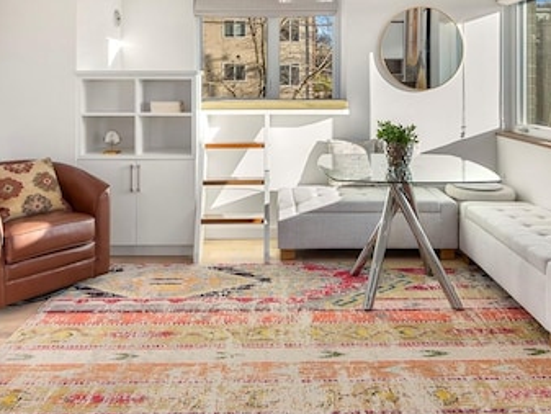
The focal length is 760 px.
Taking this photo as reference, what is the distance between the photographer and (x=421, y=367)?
3.55 meters

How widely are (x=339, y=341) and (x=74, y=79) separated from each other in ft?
10.4

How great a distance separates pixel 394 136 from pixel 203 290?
160 cm

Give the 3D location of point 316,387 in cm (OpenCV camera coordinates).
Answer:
(18, 79, 333)

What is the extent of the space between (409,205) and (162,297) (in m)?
1.70

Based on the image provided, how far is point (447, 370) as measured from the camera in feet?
11.5

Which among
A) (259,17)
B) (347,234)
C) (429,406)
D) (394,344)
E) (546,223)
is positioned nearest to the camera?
(429,406)

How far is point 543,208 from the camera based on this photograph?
537cm

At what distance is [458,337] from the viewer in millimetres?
3981

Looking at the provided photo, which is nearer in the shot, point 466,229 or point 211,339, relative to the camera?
point 211,339

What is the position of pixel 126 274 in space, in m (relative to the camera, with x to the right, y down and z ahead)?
(-1.07, 0.48, 5.44)

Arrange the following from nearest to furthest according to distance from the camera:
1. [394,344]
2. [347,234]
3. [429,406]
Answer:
1. [429,406]
2. [394,344]
3. [347,234]

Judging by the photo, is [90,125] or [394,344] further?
[90,125]

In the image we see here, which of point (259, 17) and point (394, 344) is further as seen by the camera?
point (259, 17)

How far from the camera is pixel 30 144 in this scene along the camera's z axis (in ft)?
19.2

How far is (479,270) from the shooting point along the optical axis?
5.45 metres

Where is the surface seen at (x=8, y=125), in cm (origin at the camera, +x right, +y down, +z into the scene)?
(-205, -63, 583)

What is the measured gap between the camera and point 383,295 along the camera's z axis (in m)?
4.84

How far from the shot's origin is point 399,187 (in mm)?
4729

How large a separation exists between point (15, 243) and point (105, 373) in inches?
56.0

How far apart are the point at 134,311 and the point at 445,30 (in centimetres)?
370

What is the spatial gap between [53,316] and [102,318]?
0.30 metres

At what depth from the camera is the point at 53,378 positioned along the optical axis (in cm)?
344
